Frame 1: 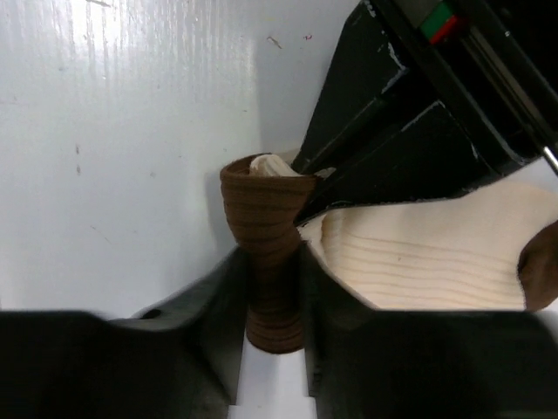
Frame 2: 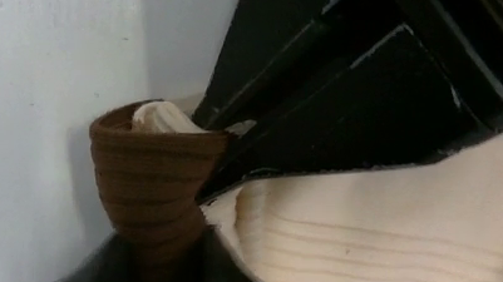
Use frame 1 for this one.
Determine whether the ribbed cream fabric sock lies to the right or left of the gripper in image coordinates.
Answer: right
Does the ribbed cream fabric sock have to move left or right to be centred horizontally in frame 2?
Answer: left
